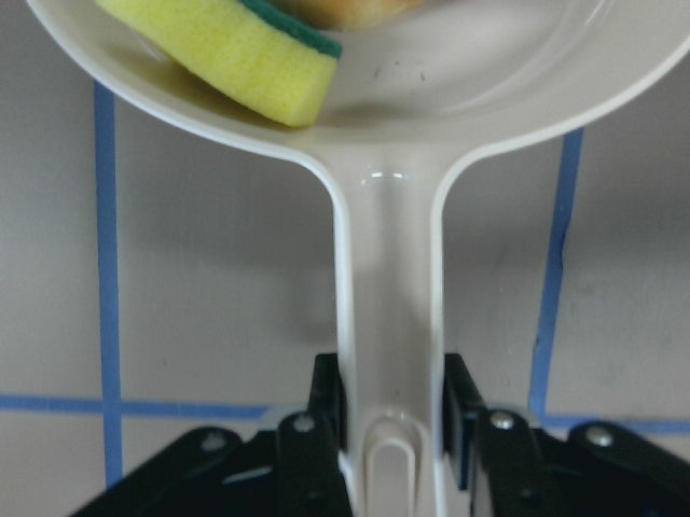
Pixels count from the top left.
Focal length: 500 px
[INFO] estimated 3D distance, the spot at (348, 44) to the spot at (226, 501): 158 mm
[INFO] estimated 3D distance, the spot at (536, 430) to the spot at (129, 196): 225 mm
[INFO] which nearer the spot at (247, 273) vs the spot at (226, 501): the spot at (226, 501)
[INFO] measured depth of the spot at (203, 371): 275 mm
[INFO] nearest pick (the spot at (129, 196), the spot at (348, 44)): the spot at (348, 44)
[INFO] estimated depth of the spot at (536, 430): 109 mm
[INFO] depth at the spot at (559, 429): 290 mm
